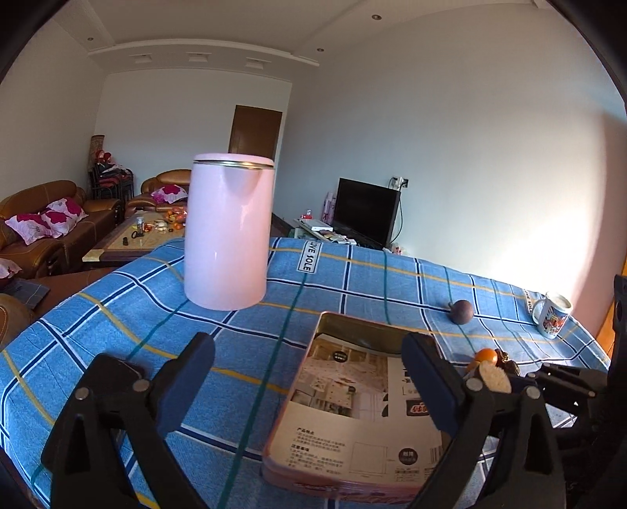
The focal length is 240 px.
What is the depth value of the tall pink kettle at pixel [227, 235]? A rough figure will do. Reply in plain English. Estimated at 30cm.
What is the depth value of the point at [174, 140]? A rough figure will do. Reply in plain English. Estimated at 314cm.
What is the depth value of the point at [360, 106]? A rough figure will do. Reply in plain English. Estimated at 205cm.
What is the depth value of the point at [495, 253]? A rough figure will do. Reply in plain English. Estimated at 108cm.
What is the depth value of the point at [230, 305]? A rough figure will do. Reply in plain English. Estimated at 33cm.
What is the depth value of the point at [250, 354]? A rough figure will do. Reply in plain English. Estimated at 25cm.
